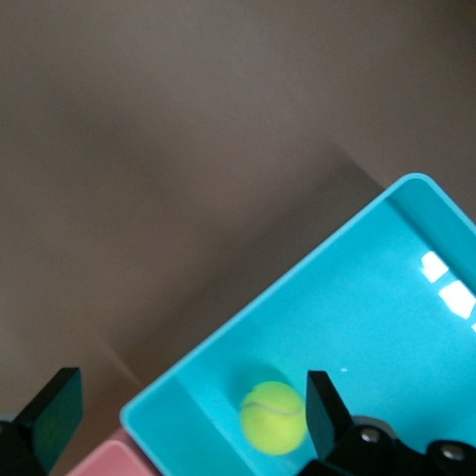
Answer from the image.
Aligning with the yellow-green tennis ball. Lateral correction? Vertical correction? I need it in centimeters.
right 5.7 / down 11.5

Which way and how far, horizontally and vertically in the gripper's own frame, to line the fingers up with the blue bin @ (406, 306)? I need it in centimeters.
right 18.6 / down 2.7

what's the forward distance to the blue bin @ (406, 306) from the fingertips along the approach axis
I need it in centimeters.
19.4

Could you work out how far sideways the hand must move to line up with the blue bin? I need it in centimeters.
right 18.6

